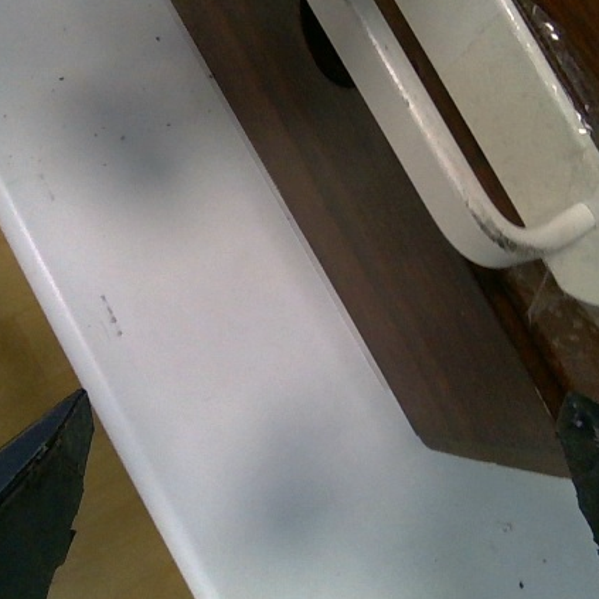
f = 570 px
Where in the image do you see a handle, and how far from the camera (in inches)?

x=480, y=118, 5.9 inches

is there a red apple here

no

